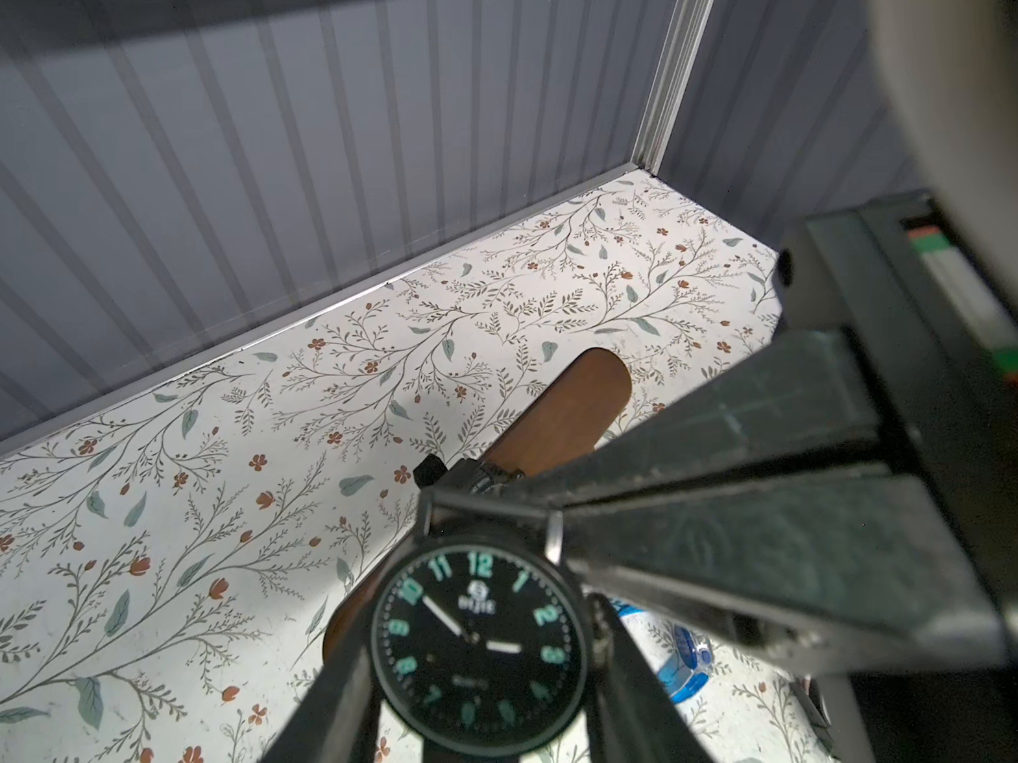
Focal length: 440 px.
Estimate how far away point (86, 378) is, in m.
0.456
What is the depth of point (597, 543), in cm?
7.8
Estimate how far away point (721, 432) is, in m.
0.075
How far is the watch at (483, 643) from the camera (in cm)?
7.0
